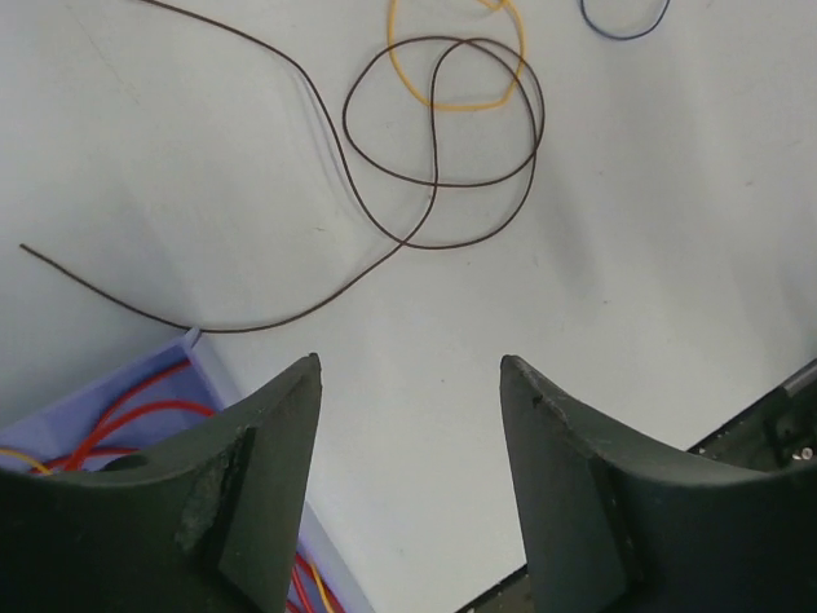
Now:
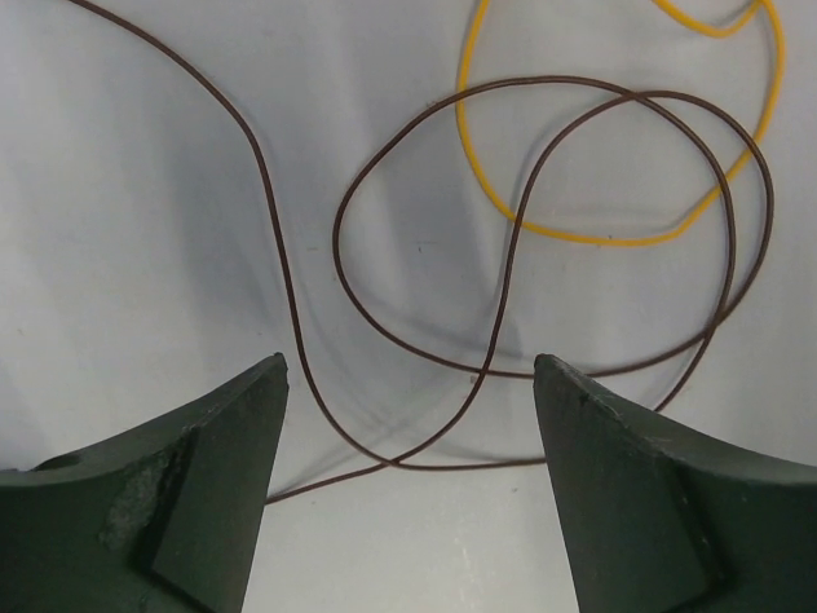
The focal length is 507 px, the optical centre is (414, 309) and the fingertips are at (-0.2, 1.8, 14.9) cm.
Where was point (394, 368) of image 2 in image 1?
[391, 187]
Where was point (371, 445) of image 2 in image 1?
[392, 230]
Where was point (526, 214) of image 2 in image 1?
[434, 102]
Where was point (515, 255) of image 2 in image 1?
[435, 122]
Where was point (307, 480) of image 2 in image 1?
[364, 262]
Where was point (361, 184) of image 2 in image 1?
[352, 96]
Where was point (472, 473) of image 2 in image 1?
[444, 251]
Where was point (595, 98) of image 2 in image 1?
[448, 44]
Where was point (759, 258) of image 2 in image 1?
[543, 112]
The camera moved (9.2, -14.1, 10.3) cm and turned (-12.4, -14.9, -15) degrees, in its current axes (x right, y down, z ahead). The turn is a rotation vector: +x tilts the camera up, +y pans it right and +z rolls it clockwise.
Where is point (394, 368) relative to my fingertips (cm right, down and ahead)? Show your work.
In image 1: (391, 187)
Lens distortion: small
With the camera's turn undone = (391, 187) rotated by (12.4, 14.9, 15) degrees = (579, 73)
Disparity in y = 73 - 368 = -295 px
Pixels from centre = 73 - 309 = -236 px
Depth = (focal length * move down - pixels from centre * move ahead) / disparity = (507 * (-14.1) - (-236) * 10.3) / (-295) = (-7148.7 - (-2430.8)) / (-295) = -4717.9 / (-295) = 16.0 cm
Right of the camera = (x - centre x) * depth / focal length = (394 - 414) * 16.0 / 507 = -0.6 cm
Down from the camera = (y - centre y) * depth / focal length = (368 - 309) * 16.0 / 507 = 1.9 cm
Offset = (right, down, depth) - fingertips = (-0.6, 1.9, 16.0) - (-0.2, 1.8, 14.9) = (-0.4, 0.1, 1.1) cm
Between the fingers? maybe
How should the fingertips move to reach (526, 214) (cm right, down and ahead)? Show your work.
In image 1: (434, 102)
Lens distortion: small
With the camera's turn undone = (434, 102) rotated by (12.4, 14.9, 15) degrees = (662, -25)
Disparity in y = -25 - 214 = -239 px
Pixels from centre = -25 - 309 = -334 px
Depth = (focal length * move down - pixels from centre * move ahead) / disparity = (507 * (-14.1) - (-334) * 10.3) / (-239) = (-7148.7 - (-3440.2)) / (-239) = -3708.5 / (-239) = 15.5 cm
Right of the camera = (x - centre x) * depth / focal length = (526 - 414) * 15.5 / 507 = 3.4 cm
Down from the camera = (y - centre y) * depth / focal length = (214 - 309) * 15.5 / 507 = -2.9 cm
Offset = (right, down, depth) - fingertips = (3.4, -2.9, 15.5) - (-0.2, 1.8, 14.9) = (3.6, -4.7, 0.6) cm
Between the fingers? no
